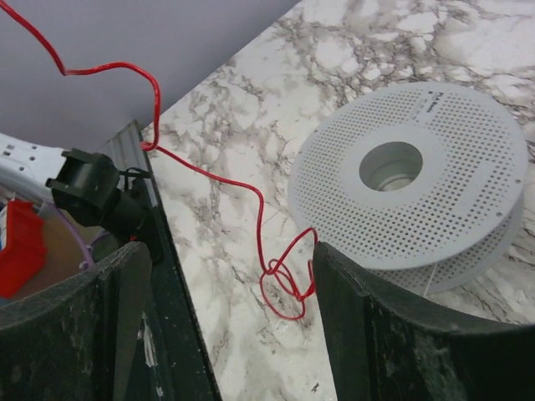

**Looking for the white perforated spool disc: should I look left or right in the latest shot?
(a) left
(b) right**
b

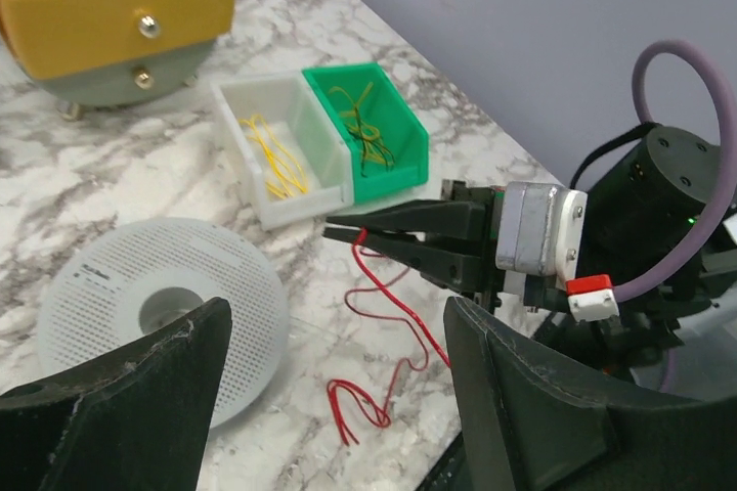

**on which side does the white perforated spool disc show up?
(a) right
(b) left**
b

